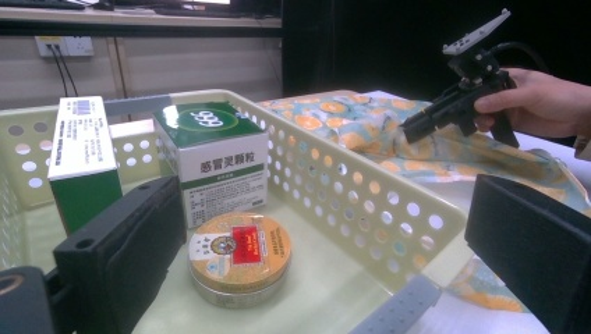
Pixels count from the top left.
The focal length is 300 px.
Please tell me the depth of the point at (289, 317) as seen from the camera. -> Roughly 19 cm.
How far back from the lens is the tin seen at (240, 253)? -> Roughly 20 cm.
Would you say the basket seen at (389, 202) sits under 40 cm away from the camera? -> Yes.
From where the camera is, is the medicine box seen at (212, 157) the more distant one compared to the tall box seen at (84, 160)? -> Yes.
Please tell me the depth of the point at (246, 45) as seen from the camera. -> Roughly 170 cm.
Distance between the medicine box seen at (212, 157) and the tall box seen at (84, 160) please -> Roughly 9 cm.
